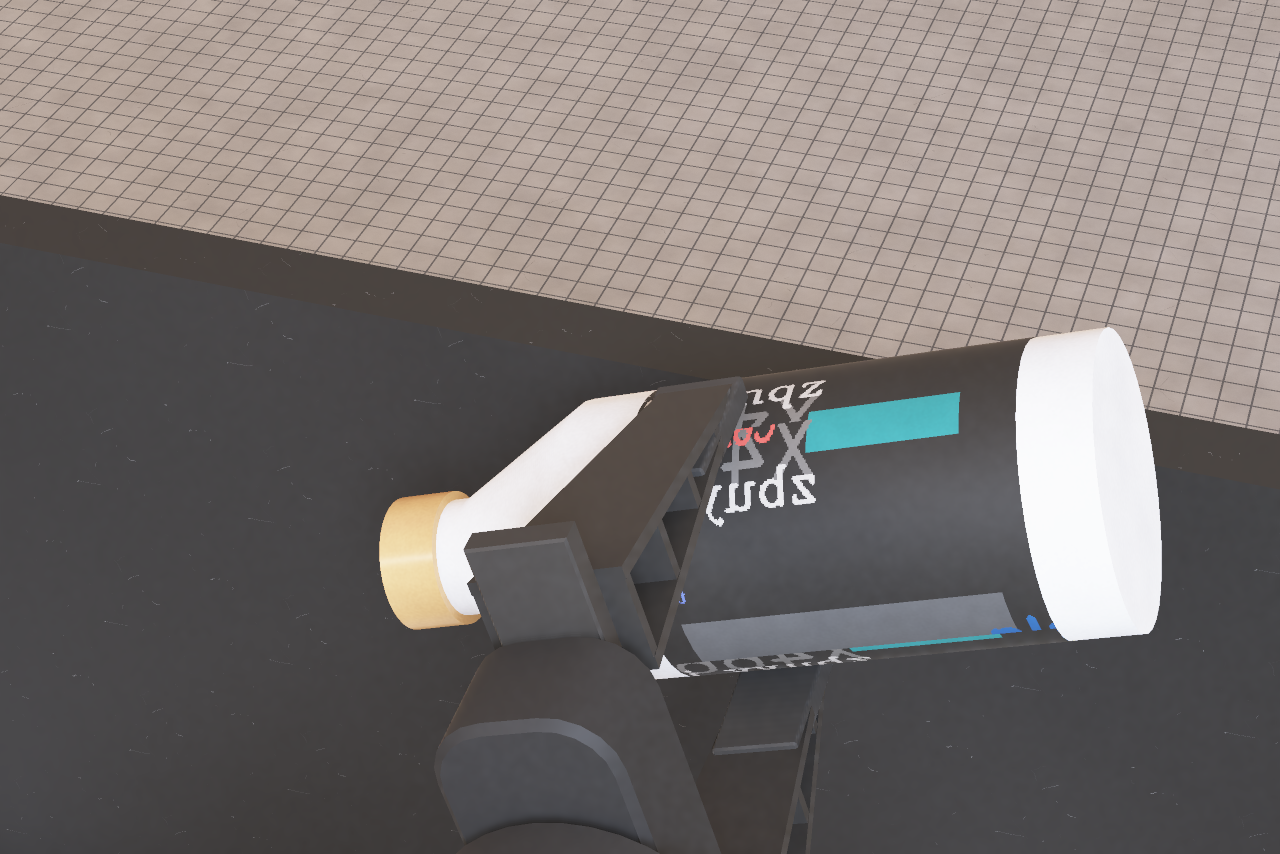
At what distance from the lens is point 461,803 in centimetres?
41.7

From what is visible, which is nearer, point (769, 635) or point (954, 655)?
point (769, 635)

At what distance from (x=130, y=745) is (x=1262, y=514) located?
353 mm

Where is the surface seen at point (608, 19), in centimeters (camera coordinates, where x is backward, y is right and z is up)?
(-293.5, -3.7, 48.3)

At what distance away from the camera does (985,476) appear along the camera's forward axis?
0.478m

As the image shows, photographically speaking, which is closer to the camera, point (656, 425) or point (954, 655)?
point (656, 425)

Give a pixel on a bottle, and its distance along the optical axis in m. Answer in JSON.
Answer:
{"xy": [868, 511], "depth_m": 0.487}

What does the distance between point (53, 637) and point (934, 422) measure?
33.2cm

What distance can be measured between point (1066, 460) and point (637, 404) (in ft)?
0.319

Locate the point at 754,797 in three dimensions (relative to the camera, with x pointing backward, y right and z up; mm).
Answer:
(-501, 23, -75)

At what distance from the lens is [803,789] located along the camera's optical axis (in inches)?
20.18

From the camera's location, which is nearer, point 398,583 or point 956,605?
point 956,605

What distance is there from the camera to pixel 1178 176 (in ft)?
8.679

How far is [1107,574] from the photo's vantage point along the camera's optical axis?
47.5 centimetres

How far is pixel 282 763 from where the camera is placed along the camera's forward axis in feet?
2.359

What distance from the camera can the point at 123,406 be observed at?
25.68 inches

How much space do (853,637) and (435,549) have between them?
98 millimetres

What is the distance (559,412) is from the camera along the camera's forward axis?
1.979 ft
